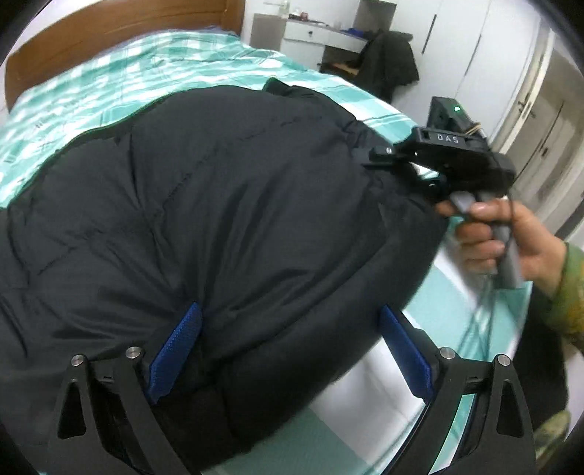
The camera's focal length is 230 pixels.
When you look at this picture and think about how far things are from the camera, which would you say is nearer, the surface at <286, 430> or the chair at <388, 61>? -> the surface at <286, 430>
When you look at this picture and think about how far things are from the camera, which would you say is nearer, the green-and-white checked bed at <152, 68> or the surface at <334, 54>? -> the green-and-white checked bed at <152, 68>
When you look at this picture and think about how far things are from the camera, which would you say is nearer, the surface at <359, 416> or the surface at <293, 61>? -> the surface at <359, 416>
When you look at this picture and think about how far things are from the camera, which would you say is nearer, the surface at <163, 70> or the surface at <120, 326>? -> the surface at <120, 326>
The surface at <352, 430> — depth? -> 11.2cm
